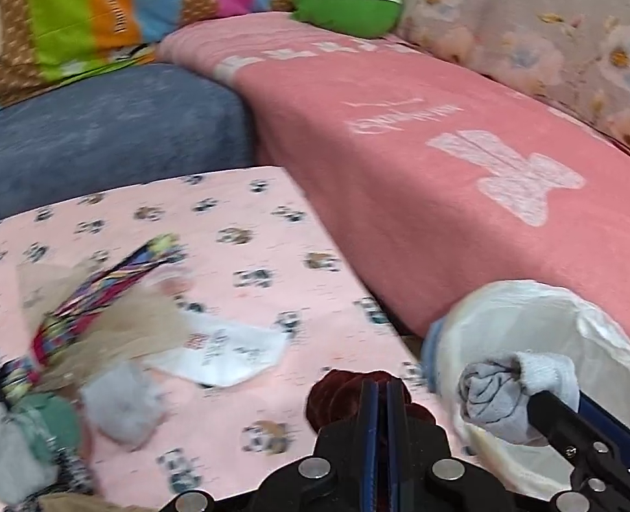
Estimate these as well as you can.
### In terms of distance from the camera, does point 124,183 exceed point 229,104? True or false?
False.

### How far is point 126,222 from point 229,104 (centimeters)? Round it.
44

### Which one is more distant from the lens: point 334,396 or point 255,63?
point 255,63

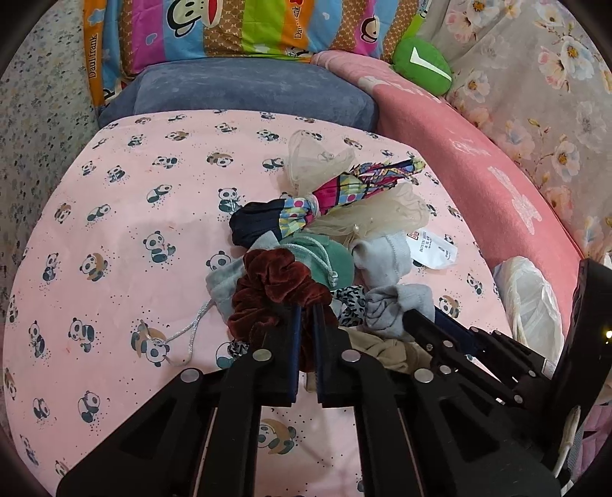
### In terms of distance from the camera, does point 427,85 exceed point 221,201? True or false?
True.

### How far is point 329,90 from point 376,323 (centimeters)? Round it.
69

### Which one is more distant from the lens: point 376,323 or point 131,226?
point 131,226

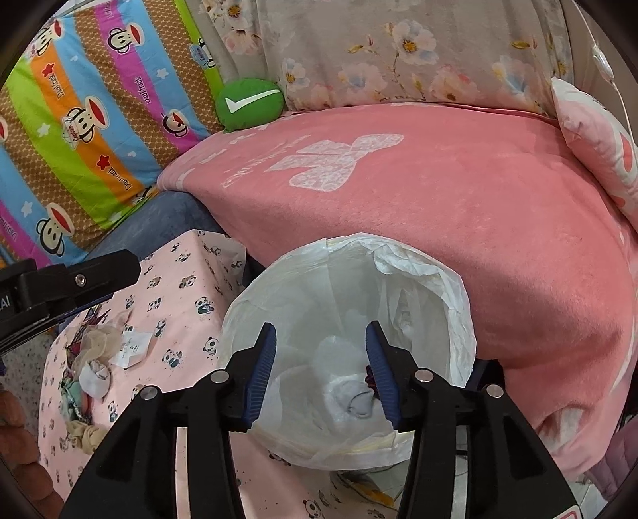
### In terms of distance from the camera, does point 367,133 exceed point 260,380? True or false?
True.

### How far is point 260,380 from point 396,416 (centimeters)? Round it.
5

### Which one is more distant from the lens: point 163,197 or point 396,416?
point 163,197

